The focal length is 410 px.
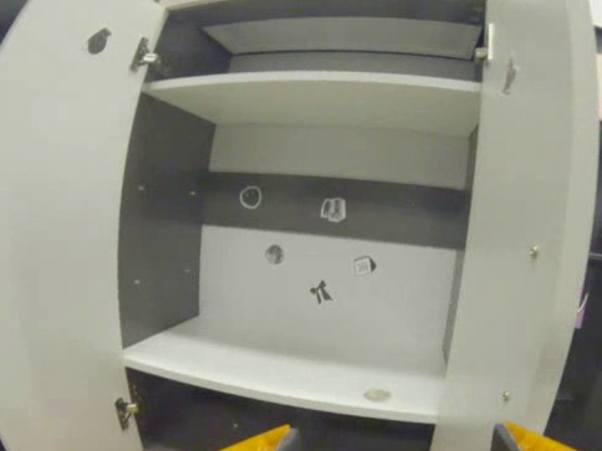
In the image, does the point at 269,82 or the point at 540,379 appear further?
the point at 269,82

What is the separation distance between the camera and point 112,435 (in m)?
0.49

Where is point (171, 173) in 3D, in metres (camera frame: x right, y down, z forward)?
(-0.225, -0.105, 0.658)

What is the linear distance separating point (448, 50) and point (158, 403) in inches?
35.01

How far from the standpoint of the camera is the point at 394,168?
704mm

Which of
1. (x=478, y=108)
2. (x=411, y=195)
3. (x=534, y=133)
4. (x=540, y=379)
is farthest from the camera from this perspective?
(x=411, y=195)

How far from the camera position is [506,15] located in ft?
0.99

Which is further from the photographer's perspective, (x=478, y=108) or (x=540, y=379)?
(x=478, y=108)

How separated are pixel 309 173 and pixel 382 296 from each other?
0.30 m

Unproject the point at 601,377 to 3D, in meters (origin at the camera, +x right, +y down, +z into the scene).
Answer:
(0.778, 0.439, 0.753)

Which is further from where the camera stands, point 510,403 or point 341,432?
point 341,432

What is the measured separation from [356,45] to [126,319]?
65.9cm

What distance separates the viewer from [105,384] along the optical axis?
0.50 metres

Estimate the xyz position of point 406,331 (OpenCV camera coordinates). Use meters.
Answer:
(0.194, 0.224, 0.702)

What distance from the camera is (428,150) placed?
686 millimetres

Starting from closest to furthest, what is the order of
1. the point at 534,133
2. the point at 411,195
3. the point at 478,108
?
1. the point at 534,133
2. the point at 478,108
3. the point at 411,195

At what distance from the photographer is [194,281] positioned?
78.2cm

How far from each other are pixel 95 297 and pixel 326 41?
0.61 meters

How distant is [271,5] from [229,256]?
1.747 feet

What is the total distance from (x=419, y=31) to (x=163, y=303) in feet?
2.23

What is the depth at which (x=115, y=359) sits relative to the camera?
531mm

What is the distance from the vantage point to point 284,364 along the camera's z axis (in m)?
0.60

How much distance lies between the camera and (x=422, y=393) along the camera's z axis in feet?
1.68
